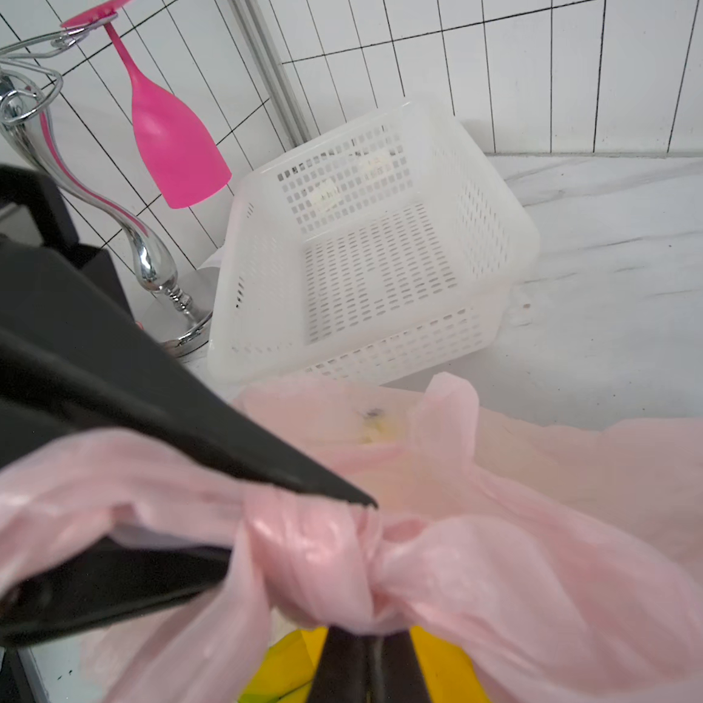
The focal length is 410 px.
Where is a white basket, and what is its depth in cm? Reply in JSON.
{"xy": [381, 236], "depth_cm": 54.3}
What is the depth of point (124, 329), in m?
0.079
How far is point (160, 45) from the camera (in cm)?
59.2
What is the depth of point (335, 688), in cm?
6.2
